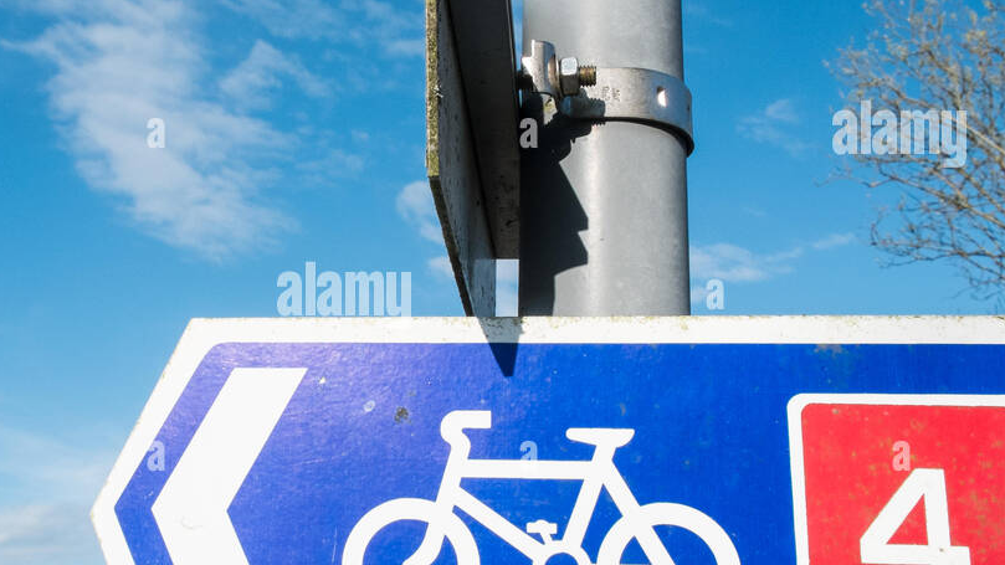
Calculate the distance from the red square at <918, 528> to the white arrow at <213, 524>. Answer: The real-world distance between the red square at <918, 528> and the white arrow at <213, 524> is approximately 284 mm.
Tell me the distance from the camera to the white bicycle symbol. Answer: The white bicycle symbol is at a depth of 541 mm.
For this image, determine the depth of the red square. Answer: The red square has a depth from the camera of 528 mm.
